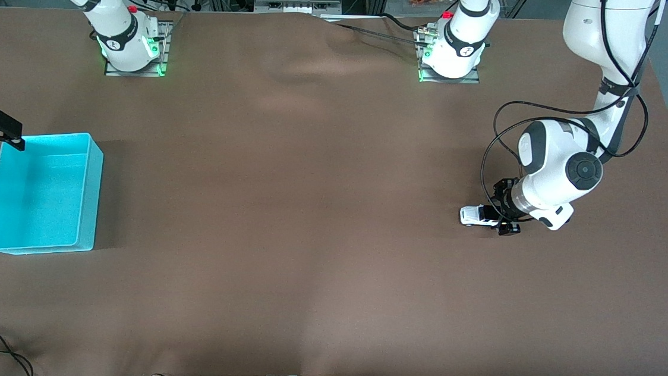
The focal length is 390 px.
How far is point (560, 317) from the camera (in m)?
1.013
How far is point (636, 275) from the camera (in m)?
1.050
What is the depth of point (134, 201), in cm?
111.2
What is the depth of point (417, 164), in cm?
114.9
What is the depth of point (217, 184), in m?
1.129
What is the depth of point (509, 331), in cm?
100.0
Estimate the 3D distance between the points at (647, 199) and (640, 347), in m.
0.425
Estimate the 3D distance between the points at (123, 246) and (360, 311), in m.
0.667
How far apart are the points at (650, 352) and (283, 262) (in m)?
0.971
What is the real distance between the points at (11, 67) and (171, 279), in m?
0.901
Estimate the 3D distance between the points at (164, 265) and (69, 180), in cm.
39.4
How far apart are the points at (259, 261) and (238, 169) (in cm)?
28.2
